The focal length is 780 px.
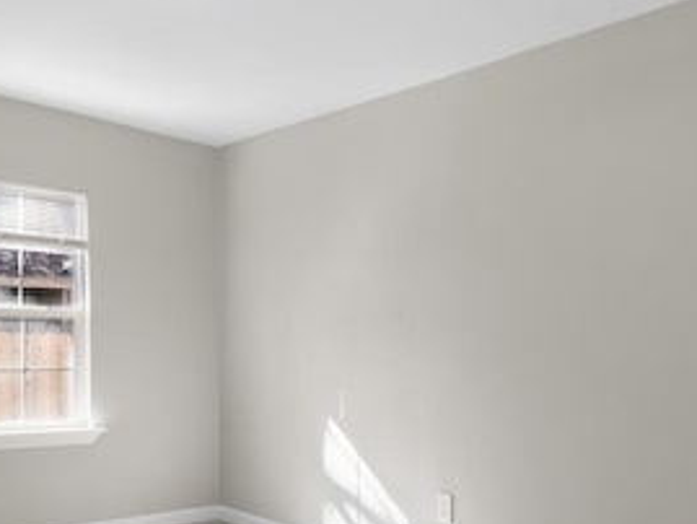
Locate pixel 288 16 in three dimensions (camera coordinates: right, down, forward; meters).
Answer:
(-0.24, -0.98, 3.37)

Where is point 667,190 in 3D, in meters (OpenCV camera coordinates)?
(1.23, -0.26, 3.02)

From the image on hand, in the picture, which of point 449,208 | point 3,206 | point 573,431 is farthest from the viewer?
point 3,206

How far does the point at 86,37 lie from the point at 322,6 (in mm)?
1138

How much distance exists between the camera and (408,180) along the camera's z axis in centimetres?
411

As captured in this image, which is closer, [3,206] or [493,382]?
[493,382]

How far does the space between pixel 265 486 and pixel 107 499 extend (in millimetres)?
968

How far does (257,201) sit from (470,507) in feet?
8.14

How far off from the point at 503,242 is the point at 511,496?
3.79 ft

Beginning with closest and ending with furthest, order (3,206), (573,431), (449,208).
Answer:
(573,431), (449,208), (3,206)

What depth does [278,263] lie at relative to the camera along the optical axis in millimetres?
4927

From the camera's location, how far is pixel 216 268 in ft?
17.7

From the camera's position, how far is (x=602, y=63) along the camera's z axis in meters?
3.31

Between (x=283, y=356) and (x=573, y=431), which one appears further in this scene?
(x=283, y=356)

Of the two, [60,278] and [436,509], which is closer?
[436,509]

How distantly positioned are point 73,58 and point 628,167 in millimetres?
2614

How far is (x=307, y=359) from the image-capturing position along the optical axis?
4663mm

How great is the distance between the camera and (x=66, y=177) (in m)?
4.78

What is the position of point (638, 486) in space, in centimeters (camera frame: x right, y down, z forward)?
(115, 89, 294)

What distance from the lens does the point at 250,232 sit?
17.0 feet

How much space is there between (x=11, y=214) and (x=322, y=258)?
70.6 inches

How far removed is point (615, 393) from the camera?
10.1ft

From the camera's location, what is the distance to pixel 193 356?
5231mm
